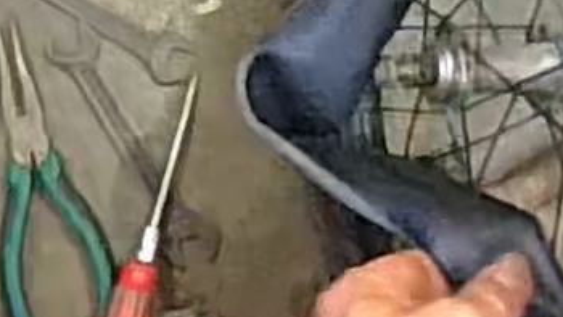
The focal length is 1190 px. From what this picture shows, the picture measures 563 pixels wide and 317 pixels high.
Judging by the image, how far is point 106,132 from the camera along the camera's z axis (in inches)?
27.50

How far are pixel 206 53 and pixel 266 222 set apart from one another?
0.109 meters

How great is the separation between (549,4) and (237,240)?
0.819 ft

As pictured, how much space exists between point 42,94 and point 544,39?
287 millimetres

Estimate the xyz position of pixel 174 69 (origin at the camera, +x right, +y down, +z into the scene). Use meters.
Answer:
(-0.064, -0.053, 0.710)

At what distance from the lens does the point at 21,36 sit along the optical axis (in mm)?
687

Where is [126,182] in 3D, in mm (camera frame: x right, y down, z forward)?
(-92, 14, 701)

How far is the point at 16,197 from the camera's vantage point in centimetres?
68.3

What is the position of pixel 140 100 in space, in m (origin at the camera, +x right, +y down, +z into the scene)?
(-0.084, -0.035, 0.705)

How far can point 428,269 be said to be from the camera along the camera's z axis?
48.7 cm

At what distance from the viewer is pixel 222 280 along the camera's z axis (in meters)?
0.723

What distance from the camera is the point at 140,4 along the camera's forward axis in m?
0.708

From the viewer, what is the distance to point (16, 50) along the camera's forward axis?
0.686 metres

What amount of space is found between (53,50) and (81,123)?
45 mm

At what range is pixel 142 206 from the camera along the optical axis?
703 millimetres

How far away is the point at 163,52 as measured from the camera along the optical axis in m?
0.709
